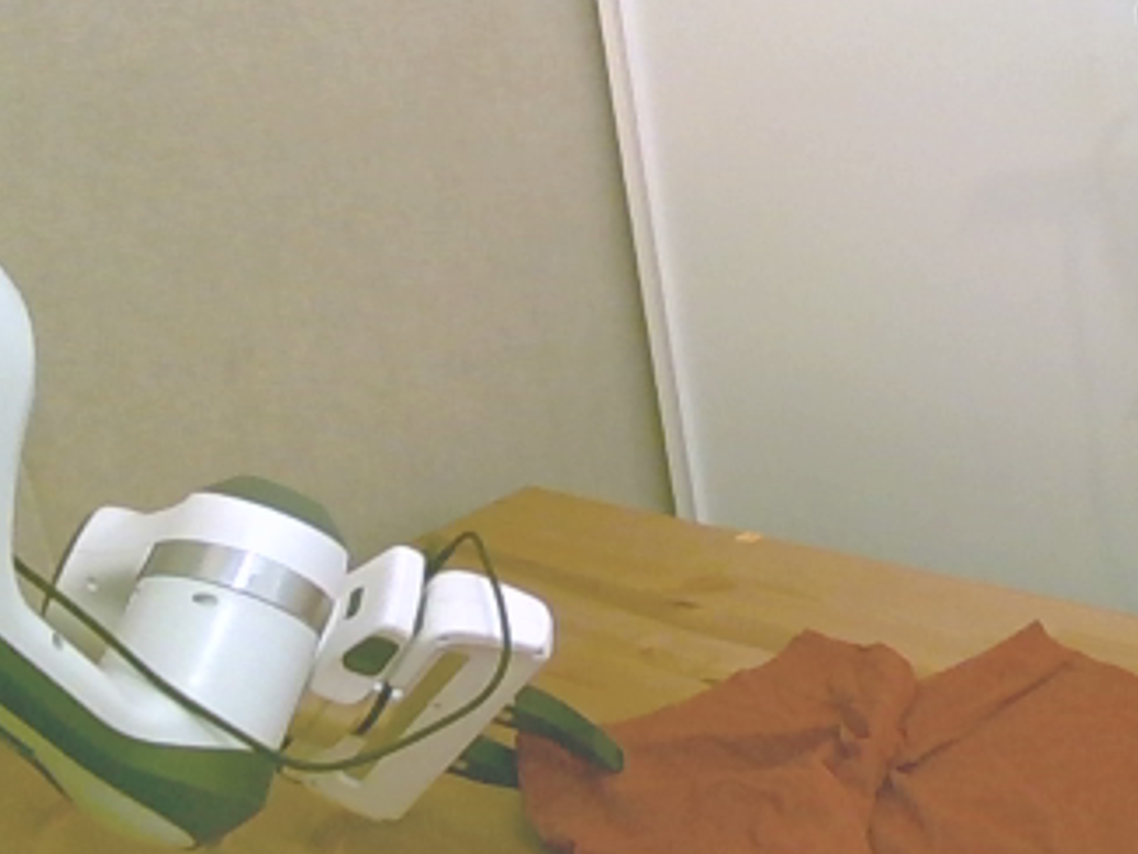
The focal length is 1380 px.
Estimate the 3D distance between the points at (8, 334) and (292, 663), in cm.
22.2
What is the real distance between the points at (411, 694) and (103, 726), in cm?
22.9
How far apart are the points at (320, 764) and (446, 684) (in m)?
0.11
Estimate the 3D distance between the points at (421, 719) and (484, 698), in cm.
4.3
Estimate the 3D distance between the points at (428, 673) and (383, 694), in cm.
2.8
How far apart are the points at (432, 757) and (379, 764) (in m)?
0.03
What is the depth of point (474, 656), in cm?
79.1
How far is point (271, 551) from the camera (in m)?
0.68
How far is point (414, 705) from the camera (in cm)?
81.7
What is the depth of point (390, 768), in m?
0.85
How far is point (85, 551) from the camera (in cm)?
72.5
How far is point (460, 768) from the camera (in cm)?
86.1
